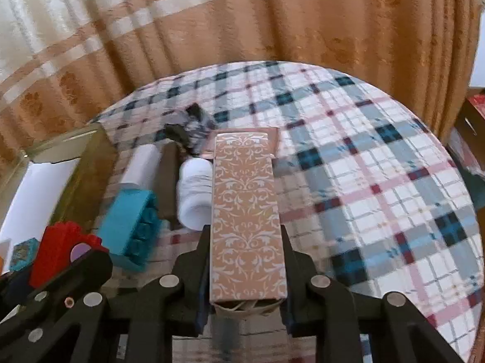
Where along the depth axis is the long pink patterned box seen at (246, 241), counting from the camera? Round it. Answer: The distance from the camera to the long pink patterned box seen at (246, 241) is 3 in.
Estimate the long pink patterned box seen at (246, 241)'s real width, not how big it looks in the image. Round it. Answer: The width across the long pink patterned box seen at (246, 241) works out to 1 in.
